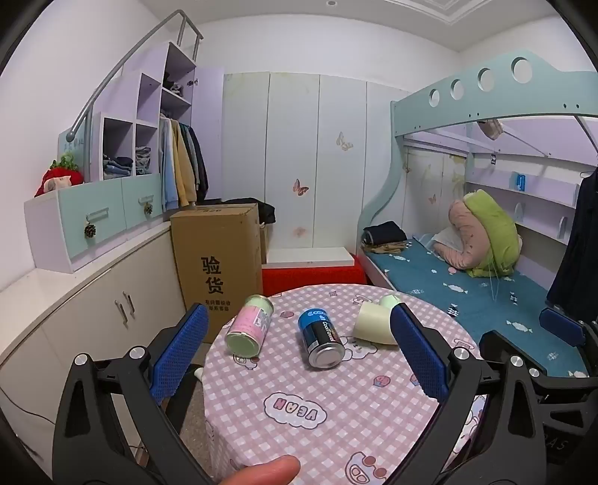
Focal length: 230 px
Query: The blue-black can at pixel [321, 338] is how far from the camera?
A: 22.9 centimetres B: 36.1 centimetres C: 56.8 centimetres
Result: B
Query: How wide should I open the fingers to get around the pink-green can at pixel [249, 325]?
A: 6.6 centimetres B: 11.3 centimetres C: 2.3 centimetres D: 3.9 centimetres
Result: A
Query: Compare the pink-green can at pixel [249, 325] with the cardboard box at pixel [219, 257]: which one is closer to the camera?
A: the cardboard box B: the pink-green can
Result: B
